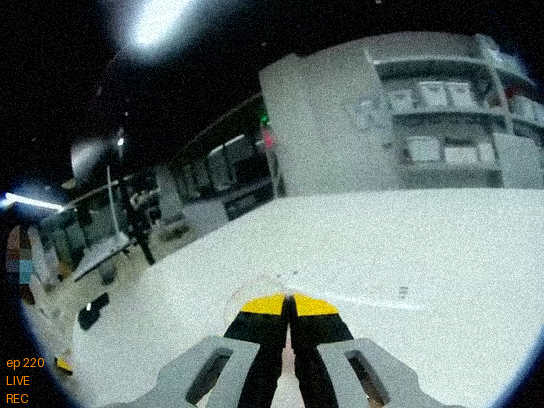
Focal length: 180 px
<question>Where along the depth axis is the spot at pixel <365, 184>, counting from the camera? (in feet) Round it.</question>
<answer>Roughly 8 ft from the viewpoint.</answer>
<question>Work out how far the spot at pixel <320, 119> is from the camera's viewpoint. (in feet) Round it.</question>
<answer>Depth: 8 ft.</answer>
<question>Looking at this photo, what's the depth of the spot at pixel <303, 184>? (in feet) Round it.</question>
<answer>9 ft from the camera.</answer>
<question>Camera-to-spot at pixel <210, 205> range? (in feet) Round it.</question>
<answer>The depth is 7 ft.</answer>
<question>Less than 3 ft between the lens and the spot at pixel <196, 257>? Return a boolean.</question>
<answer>True</answer>
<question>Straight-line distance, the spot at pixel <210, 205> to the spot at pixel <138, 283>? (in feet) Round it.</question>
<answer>6 ft or so.</answer>
